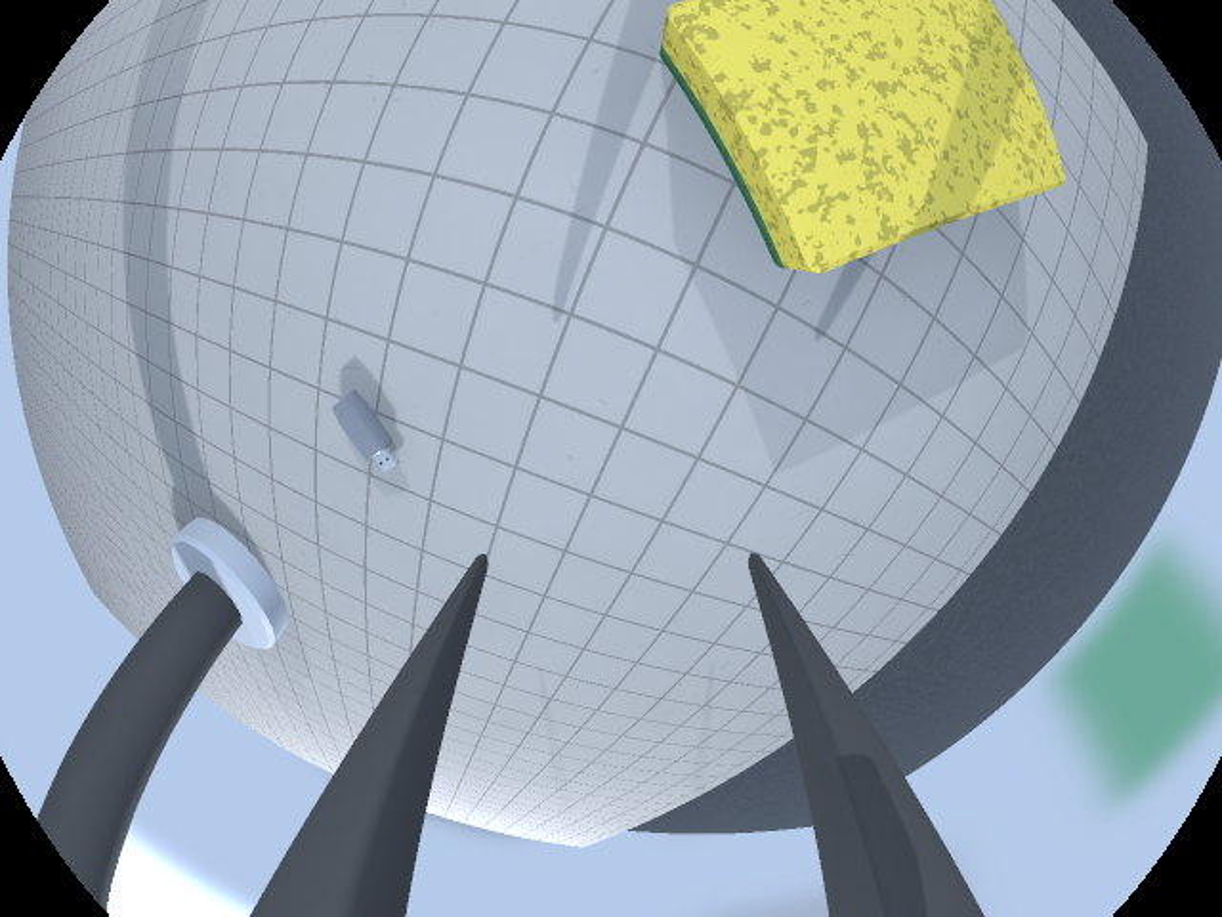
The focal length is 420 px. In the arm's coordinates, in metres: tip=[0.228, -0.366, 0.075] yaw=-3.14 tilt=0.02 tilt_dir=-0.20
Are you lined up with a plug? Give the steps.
Plug: at (365, 430)
Spot straight below the gripper: (620, 493)
Gap right in the image ≈ -0.083 m
Gap up in the image ≈ 0.026 m
Image right, in the arm's axes = (cos(yaw), sin(yaw)) = (cos(-3.14), sin(-3.14)) = (-1.000, -0.002)
Image up, in the arm's axes = (-sin(yaw), cos(yaw)) = (0.002, -1.000)
Move = gap right * image right + gap up * image up = -0.083 * (-1.000, -0.002) + 0.026 * (0.002, -1.000) = (0.083, -0.026) m
New position = tip + move = (0.228, -0.366) + (0.083, -0.026) = (0.311, -0.392) m
Distance to move = sqrt(0.083^2 + (-0.026)^2) = 0.087 m
Lined up (within 0.02 m)? 0.087 >= 0.02, so no
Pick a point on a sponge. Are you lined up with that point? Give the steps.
Sponge: at (858, 119)
Spot straight below the gripper: (620, 493)
Gap right in the image ≈ 0.055 m
Gap up in the image ≈ 0.112 m
Image right, in the arm's axes = (cos(yaw), sin(yaw)) = (cos(-3.14), sin(-3.14)) = (-1.000, -0.002)
Image up, in the arm's axes = (-sin(yaw), cos(yaw)) = (0.002, -1.000)
Move = gap right * image right + gap up * image up = 0.055 * (-1.000, -0.002) + 0.112 * (0.002, -1.000) = (-0.055, -0.112) m
New position = tip + move = (0.228, -0.366) + (-0.055, -0.112) = (0.173, -0.478) m
Distance to move = sqrt((-0.055)^2 + (-0.112)^2) = 0.125 m
Lined up (within 0.02 m)? 0.125 >= 0.02, so no
